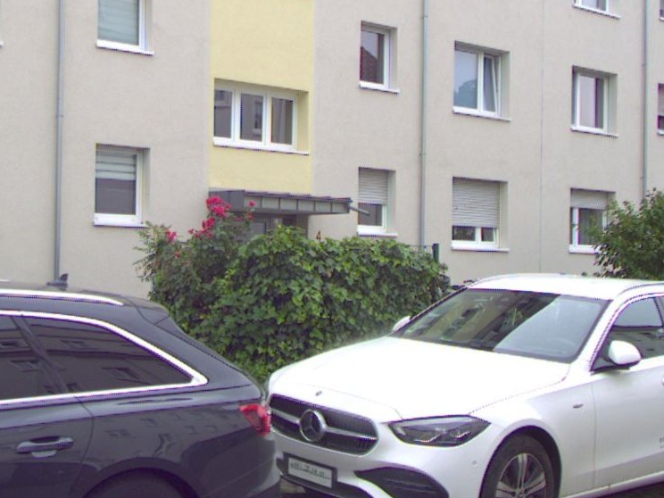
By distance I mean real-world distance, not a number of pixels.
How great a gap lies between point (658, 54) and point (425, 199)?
9.26m

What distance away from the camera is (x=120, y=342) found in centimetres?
390

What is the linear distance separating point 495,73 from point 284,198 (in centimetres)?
764

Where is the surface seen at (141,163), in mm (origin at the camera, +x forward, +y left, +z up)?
(14233, 3139, 1364)

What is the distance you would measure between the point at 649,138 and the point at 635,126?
0.68 meters

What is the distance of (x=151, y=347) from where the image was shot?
4.04m

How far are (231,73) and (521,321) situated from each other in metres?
9.20

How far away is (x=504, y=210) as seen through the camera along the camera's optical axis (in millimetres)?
20445

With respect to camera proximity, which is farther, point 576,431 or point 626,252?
point 626,252

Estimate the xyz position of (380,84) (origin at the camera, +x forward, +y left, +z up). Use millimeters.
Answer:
(17854, -875, 3102)

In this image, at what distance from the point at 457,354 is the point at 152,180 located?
9.52 m

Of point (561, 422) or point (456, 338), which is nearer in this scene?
point (561, 422)

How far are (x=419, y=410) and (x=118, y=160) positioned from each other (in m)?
10.3

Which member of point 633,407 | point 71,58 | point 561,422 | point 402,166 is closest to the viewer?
point 561,422

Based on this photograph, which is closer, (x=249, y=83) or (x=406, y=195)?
(x=249, y=83)

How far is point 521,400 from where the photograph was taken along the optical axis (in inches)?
210

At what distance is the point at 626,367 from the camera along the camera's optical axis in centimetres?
614

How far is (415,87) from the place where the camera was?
725 inches

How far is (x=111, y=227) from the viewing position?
542 inches

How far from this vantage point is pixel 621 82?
23.4 metres

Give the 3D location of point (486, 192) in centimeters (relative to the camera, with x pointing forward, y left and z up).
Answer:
(2038, -323, 120)

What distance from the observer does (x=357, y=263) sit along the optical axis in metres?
10.3

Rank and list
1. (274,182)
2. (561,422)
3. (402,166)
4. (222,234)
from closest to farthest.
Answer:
(561,422)
(222,234)
(274,182)
(402,166)
